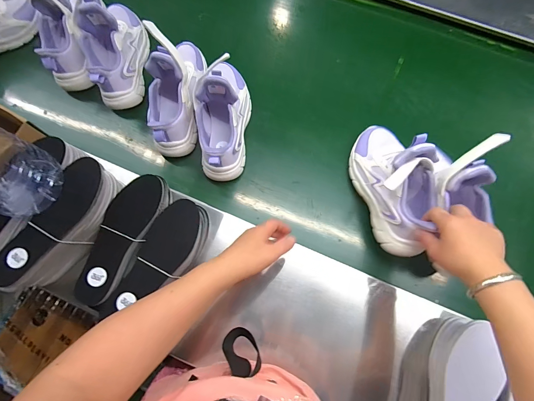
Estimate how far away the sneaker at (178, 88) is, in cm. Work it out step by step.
Edge pixels: (157, 27), (163, 155)
True size across the line of sight ≈ 22.7 cm
Size in pixels = √((163 − 157)² + (155 − 27)²) = 128 px
Focal length ≈ 290 px
Distance from the camera = focal length × true size / size in pixels = 290 × 22.7 / 128 = 51.4 cm
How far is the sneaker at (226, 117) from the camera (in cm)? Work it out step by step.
Edge pixels: (217, 60), (232, 180)
True size across the line of sight ≈ 21.2 cm
Size in pixels = √((232 − 217)² + (180 − 60)²) = 121 px
Distance from the camera = focal length × true size / size in pixels = 290 × 21.2 / 121 = 50.8 cm
